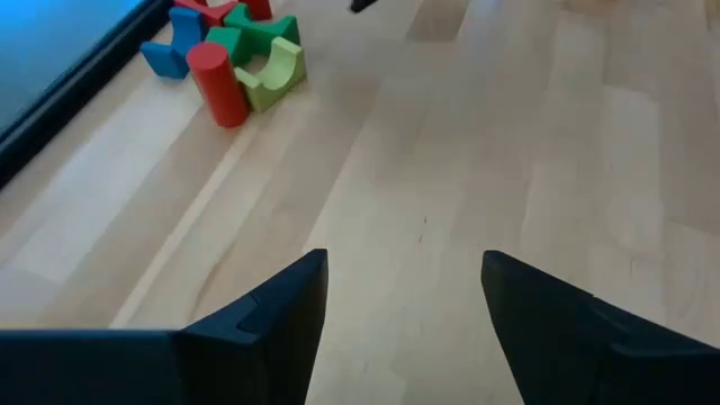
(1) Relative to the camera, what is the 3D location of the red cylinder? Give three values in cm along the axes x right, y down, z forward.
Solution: (-11.0, -10.6, 25.8)
